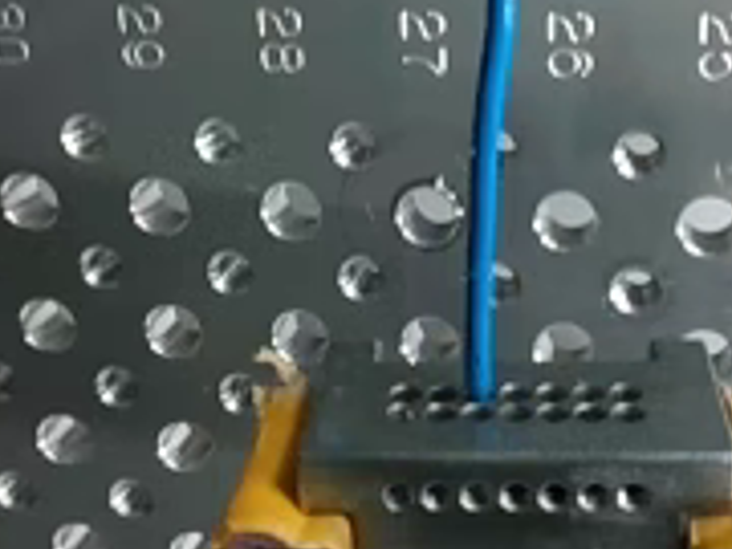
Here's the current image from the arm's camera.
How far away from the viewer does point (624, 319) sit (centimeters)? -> Looks like 17.2 centimeters.
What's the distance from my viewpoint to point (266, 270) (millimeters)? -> Depth: 183 millimeters.
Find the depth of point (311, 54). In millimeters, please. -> The depth is 170 millimeters.
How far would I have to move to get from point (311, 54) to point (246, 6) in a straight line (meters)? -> About 0.011 meters, straight-line.
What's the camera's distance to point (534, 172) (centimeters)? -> Somewhere near 16.8 centimeters.
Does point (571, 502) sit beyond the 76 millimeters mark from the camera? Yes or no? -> Yes
